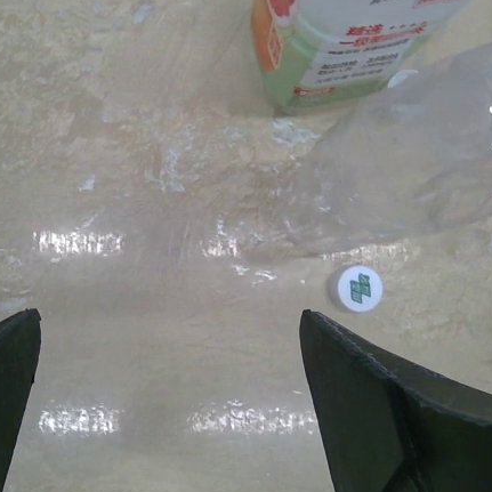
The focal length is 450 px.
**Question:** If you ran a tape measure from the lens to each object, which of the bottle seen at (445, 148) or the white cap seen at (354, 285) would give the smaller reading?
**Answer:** The bottle

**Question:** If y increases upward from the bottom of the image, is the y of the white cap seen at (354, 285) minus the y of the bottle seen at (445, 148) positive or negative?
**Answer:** Negative

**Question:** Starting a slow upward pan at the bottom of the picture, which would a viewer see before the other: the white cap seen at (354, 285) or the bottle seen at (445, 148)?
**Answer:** The white cap

